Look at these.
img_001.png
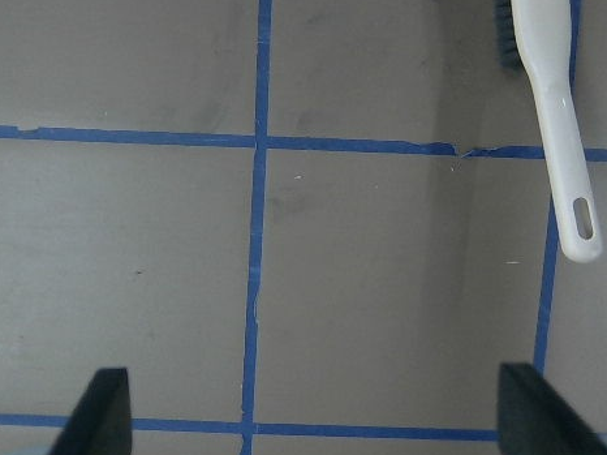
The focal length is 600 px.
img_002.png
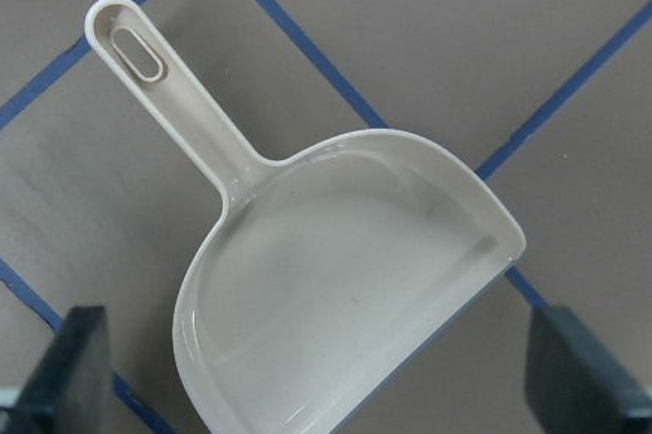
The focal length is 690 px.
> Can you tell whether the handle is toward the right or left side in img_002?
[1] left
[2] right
[1] left
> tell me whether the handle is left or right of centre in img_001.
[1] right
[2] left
[1] right
